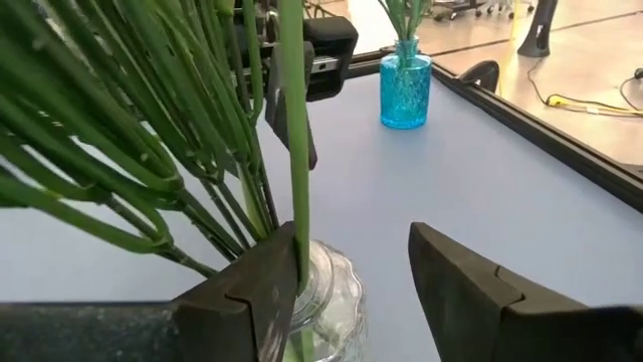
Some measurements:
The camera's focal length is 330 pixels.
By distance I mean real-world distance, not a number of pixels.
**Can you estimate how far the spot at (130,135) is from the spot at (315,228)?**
about 24.5 centimetres

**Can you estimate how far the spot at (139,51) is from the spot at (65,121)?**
about 2.1 centimetres

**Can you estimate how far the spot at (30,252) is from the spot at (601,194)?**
about 56.3 centimetres

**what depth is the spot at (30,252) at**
about 31.5 centimetres

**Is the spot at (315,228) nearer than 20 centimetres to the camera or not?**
no

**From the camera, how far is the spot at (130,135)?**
about 7.3 centimetres

